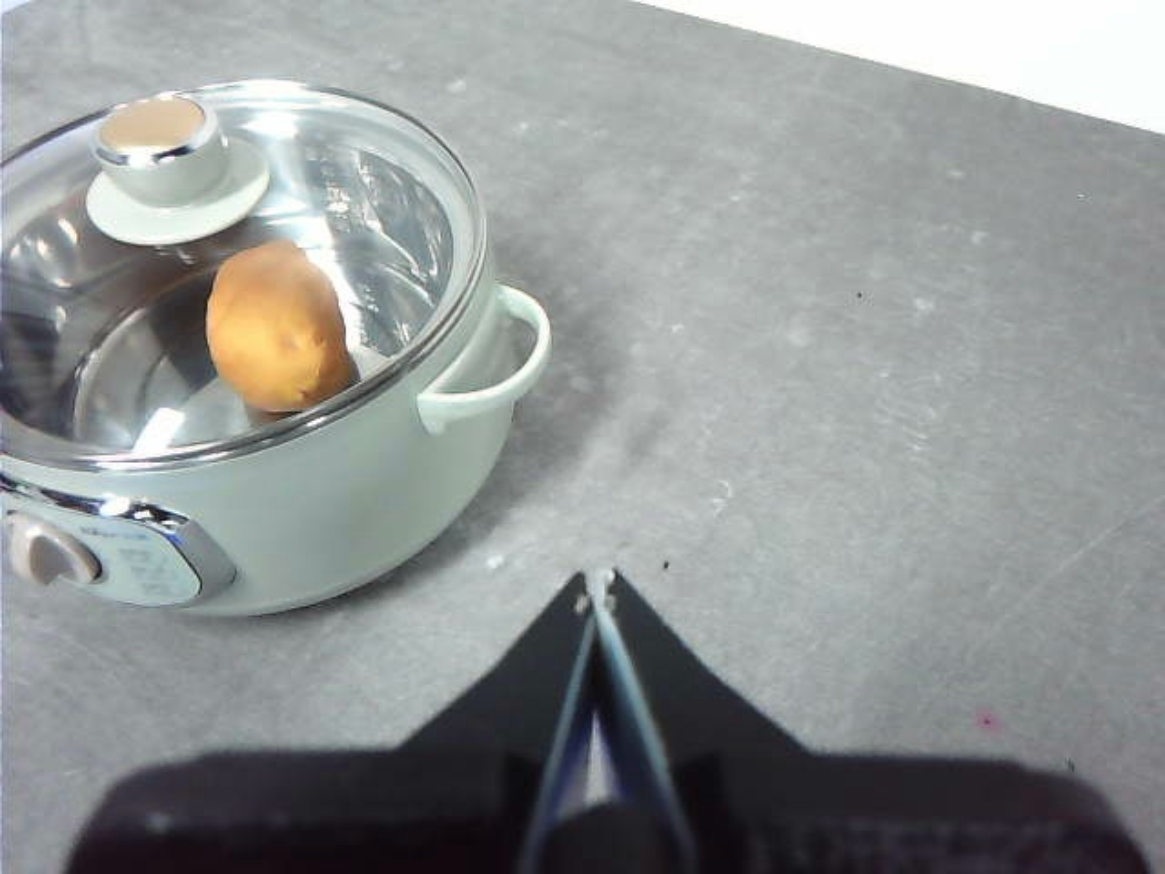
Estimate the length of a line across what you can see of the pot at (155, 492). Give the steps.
Physical size ≈ 26.0 cm
Edge pixels: (274, 82), (274, 610)
Apparent size = 610 − 82 = 528 px
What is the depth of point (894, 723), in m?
0.366
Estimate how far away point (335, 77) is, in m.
0.689
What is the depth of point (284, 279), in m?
0.383
